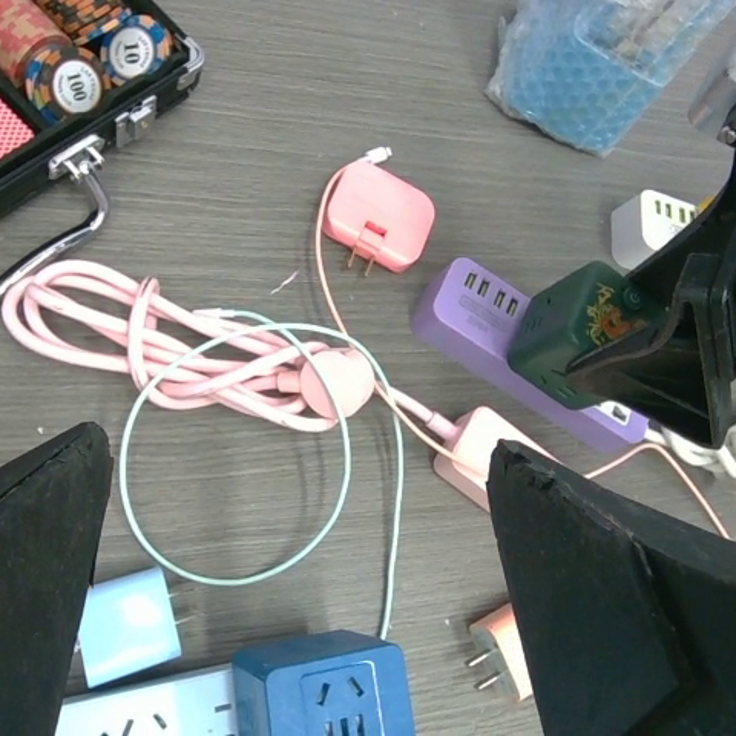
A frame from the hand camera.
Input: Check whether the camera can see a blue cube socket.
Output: Yes
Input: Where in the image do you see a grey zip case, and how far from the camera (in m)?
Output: Grey zip case not found
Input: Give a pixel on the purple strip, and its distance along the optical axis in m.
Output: column 469, row 315, 0.398 meters
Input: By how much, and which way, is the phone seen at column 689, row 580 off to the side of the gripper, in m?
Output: No phone in view
